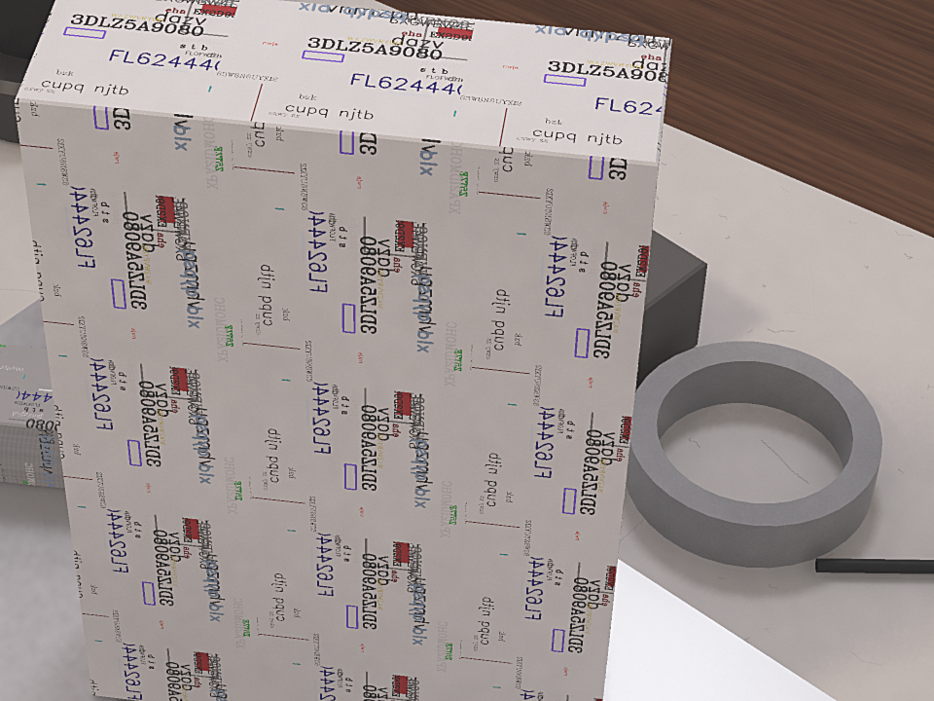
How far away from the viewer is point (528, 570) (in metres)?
0.814

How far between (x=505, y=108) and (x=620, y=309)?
0.070 m

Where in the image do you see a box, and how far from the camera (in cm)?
(341, 342), 75.2 cm

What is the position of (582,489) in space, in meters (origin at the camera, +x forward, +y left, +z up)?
(0.784, -0.036, -0.044)

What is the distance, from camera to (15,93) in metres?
1.085

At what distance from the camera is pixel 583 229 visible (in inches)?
27.86

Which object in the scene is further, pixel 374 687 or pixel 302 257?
pixel 374 687

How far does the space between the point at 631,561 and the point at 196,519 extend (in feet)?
0.656

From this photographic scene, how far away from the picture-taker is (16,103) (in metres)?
0.702

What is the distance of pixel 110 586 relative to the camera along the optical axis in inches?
33.37

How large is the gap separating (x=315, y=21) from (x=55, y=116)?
0.082m

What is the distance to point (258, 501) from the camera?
0.808m

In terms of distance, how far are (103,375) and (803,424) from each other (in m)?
0.335

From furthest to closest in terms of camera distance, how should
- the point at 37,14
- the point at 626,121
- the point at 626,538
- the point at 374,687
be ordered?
the point at 37,14 > the point at 626,538 > the point at 374,687 > the point at 626,121

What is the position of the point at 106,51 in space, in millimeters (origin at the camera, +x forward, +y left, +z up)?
(717, 104, 86)

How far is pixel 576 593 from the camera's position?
2.688 ft

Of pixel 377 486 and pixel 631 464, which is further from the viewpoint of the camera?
pixel 631 464

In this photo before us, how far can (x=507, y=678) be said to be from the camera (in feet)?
2.806
